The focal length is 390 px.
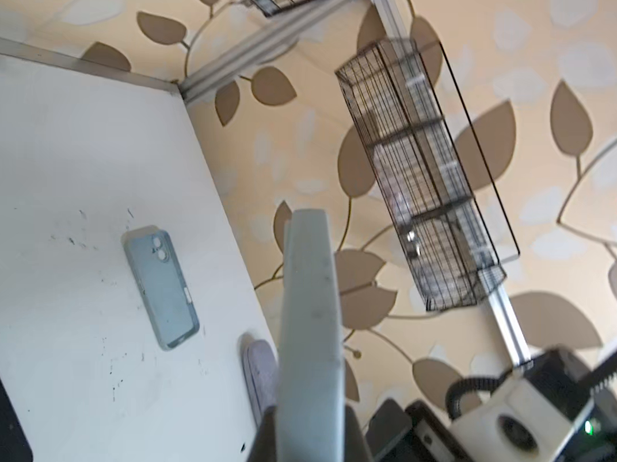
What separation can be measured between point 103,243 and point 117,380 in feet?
0.50

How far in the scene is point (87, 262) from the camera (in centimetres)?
45.2

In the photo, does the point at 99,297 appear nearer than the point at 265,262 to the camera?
Yes

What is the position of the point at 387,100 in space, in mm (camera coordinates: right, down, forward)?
(134, -208, 638)

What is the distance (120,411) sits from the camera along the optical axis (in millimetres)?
435

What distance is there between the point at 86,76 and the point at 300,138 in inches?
14.44

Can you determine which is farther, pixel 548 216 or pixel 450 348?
pixel 450 348

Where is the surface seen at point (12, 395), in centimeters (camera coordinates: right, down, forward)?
(-26.3, 13.6, 35.0)

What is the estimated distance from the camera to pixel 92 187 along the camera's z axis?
19.31 inches

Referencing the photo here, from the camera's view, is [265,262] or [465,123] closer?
[465,123]

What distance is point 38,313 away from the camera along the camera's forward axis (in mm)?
389

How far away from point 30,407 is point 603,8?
33.62 inches

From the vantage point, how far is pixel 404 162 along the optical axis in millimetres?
632

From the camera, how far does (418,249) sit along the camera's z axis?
57.4cm

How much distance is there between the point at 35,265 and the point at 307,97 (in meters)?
0.51

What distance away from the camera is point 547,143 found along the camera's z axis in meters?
0.60

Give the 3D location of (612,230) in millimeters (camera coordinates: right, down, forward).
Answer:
(472, -3, 594)

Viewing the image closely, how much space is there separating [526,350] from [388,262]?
10.26 inches

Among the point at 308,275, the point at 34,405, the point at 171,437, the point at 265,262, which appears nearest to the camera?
the point at 308,275

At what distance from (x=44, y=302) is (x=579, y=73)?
0.77m

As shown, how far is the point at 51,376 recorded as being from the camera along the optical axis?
1.252ft

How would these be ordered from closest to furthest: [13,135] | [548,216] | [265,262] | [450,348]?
[13,135] → [548,216] → [450,348] → [265,262]

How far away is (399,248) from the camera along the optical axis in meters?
0.71
